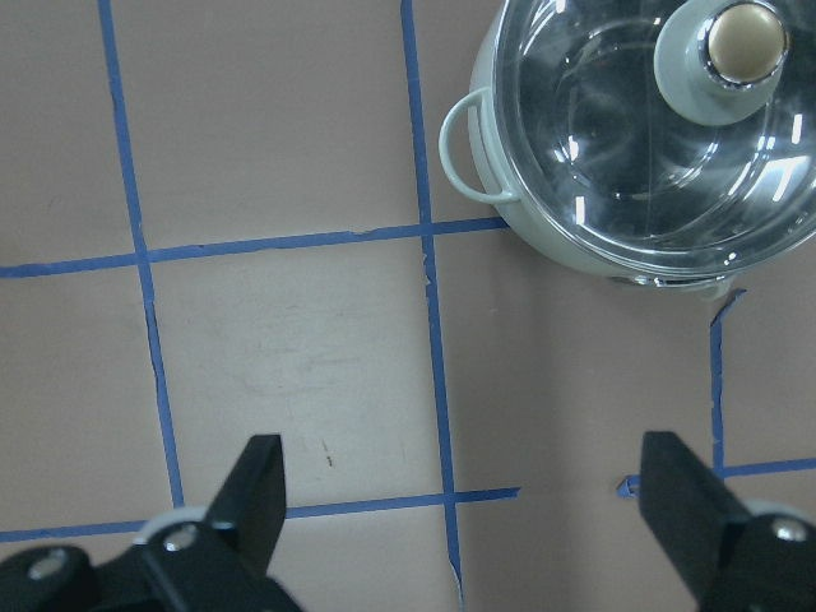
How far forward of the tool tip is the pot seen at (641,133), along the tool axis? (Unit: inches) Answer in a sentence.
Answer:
The forward distance from the fingertips along the gripper's axis to the pot seen at (641,133) is 10.9 in.
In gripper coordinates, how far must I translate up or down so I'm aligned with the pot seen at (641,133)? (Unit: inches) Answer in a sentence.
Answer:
The up/down move of the end effector in its own frame that lines it up with the pot seen at (641,133) is 4.0 in up.
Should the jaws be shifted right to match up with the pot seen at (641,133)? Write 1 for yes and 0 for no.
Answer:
1
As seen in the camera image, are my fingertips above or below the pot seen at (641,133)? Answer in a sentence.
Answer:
The fingertips appear below the pot seen at (641,133) in the camera image.
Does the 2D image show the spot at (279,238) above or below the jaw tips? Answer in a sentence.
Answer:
In the 2D image, the spot at (279,238) is above the jaw tips.
